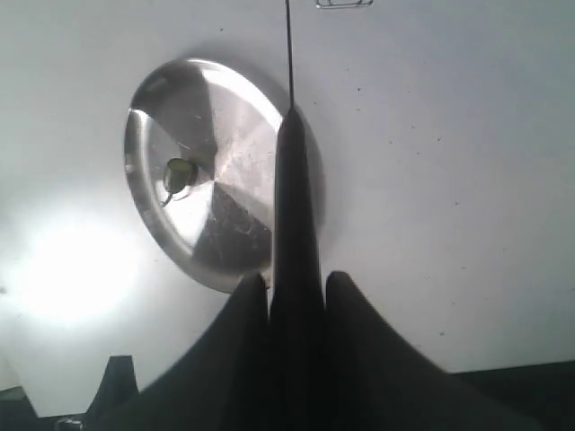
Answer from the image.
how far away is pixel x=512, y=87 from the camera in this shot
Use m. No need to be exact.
Approx. 0.31 metres.
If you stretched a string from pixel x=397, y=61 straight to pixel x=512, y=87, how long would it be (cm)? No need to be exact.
Approx. 9 centimetres.
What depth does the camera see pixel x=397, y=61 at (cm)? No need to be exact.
Approx. 35 centimetres.
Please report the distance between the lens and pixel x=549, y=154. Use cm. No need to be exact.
Approx. 31 centimetres.
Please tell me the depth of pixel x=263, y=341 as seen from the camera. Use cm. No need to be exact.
Approx. 9 centimetres.
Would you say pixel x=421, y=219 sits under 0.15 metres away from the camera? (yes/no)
No.
